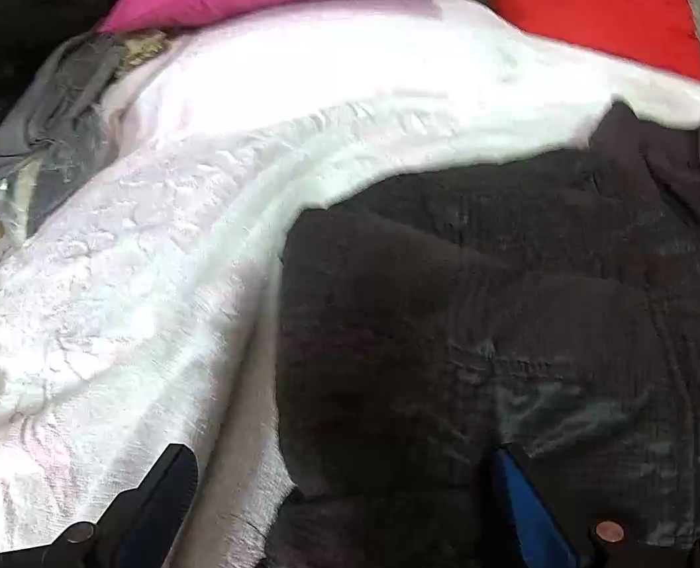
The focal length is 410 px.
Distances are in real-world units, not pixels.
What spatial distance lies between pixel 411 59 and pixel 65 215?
0.40 meters

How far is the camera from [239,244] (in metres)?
0.23

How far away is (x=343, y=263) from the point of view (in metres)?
0.16

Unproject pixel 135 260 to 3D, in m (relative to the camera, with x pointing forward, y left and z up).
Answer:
(0.258, 0.150, 0.020)

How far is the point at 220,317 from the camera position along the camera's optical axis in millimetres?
190

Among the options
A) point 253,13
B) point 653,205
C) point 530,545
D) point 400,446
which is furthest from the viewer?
point 253,13

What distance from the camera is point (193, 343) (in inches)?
7.25

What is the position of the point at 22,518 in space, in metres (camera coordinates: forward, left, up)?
(0.151, 0.197, -0.131)

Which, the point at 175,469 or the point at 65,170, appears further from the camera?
the point at 65,170

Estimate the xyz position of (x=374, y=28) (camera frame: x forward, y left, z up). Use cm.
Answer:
(36.9, -2.7, 27.2)

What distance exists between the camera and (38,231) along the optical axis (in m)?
0.36

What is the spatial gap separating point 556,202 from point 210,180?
0.836 feet

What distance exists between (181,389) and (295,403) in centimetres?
7.4

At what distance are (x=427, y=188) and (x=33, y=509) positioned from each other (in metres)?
0.29

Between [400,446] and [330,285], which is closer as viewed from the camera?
[400,446]

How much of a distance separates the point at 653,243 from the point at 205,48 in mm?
474

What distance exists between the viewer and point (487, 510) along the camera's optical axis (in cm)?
9.4

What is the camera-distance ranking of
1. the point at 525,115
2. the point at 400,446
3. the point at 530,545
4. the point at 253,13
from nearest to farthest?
the point at 530,545, the point at 400,446, the point at 525,115, the point at 253,13

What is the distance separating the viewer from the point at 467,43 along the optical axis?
0.36 metres

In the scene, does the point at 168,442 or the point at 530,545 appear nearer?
the point at 530,545

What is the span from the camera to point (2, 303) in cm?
29.7

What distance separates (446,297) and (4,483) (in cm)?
28.3

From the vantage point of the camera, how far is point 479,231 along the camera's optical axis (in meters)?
0.19
